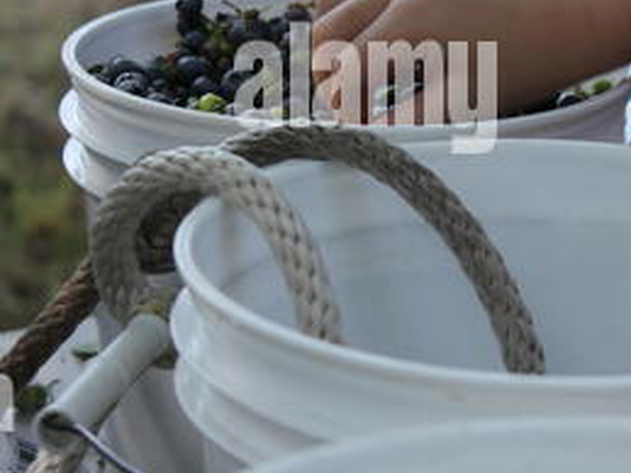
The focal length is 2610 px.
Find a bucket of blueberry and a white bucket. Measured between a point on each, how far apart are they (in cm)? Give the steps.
Bucket of blueberry: pixel (208, 84), depth ≈ 138.8 cm
White bucket: pixel (174, 128), depth ≈ 130.8 cm
Gap in the image plane ≈ 2.6 cm
Depth gap = 138.8 - 130.8 = 8.0 cm
Distance = sqrt(gap in the image plane^2 + depth gap^2) = sqrt(2.6^2 + 8.0^2) = 8.4 cm
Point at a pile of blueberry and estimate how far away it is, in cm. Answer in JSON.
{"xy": [220, 76], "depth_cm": 142.0}
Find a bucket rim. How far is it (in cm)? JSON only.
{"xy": [237, 123], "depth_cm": 128.2}
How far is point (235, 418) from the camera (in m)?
1.077
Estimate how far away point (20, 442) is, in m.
1.372
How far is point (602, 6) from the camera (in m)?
1.459
